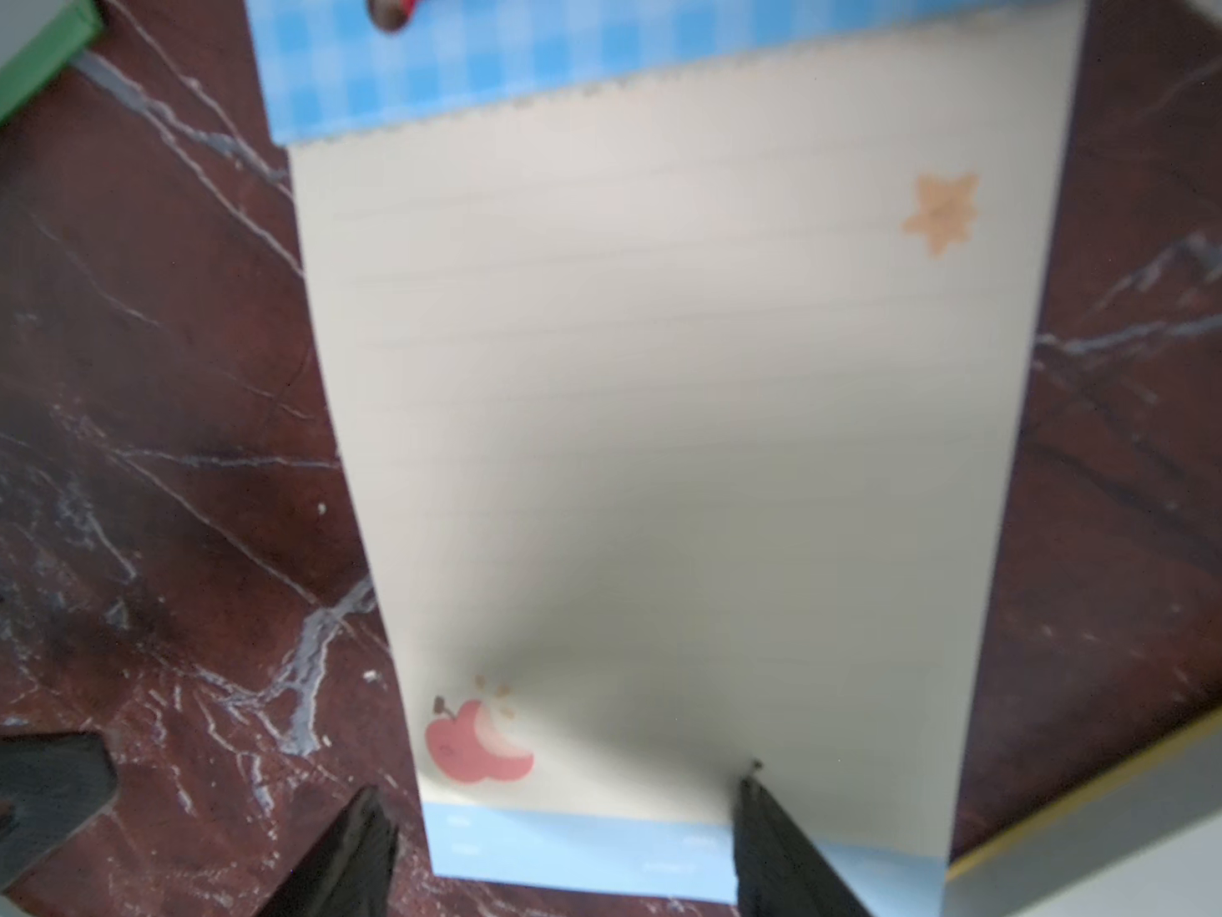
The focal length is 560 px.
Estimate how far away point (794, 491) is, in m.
0.080
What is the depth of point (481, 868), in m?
0.132
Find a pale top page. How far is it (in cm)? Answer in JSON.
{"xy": [673, 301], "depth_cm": 7.5}
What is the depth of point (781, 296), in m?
0.073
